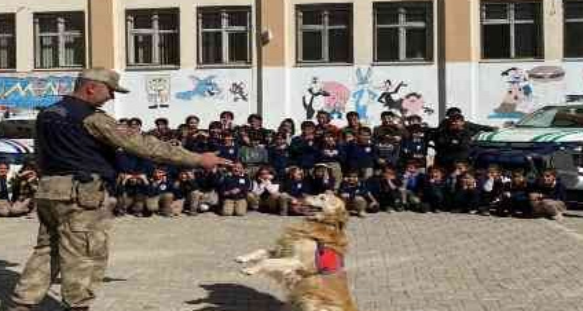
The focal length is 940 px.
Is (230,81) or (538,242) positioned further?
(230,81)

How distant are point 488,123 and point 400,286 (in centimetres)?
1634

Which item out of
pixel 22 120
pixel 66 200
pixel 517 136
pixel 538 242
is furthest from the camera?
pixel 22 120

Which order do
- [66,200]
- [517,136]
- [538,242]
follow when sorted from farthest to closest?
1. [517,136]
2. [538,242]
3. [66,200]

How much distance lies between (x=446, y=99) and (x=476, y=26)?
2011 mm

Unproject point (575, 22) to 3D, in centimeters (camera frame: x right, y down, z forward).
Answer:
(716, -336, 2400)

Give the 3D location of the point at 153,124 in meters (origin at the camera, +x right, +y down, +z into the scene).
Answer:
(-3.74, -0.84, 25.25)

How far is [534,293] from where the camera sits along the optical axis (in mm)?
8095

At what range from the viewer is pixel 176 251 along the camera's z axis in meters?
10.8

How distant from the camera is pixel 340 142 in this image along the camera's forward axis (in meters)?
15.2

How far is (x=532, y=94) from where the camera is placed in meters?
24.0

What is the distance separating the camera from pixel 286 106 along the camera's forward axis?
2470cm

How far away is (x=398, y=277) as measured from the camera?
9002 millimetres

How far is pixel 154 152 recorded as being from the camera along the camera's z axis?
21.5 feet

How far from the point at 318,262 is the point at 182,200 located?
8258 mm

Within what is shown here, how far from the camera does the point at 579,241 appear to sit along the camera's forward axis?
11.4 metres

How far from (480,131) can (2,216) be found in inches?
309

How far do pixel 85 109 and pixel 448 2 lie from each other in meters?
18.3

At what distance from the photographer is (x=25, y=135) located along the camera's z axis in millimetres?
16967

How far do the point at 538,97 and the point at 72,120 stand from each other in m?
19.1

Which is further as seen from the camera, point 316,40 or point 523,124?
point 316,40

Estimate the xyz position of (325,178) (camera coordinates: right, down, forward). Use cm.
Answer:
(52, 35, 1455)

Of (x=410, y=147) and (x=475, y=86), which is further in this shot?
(x=475, y=86)
